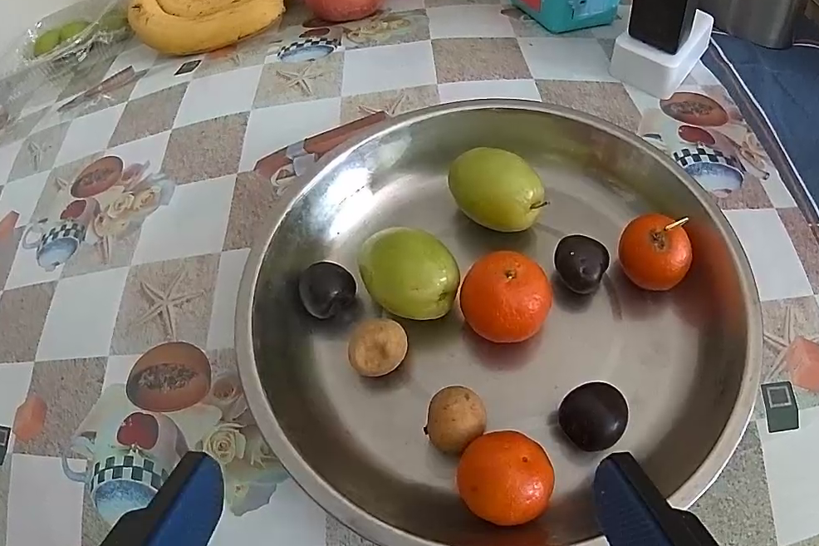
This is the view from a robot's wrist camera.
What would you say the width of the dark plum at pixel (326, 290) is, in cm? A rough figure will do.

~3cm

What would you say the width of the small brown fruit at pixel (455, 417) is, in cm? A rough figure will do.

~2cm

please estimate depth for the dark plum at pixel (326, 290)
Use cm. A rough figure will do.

~23cm

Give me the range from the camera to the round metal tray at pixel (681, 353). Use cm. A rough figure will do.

~21cm

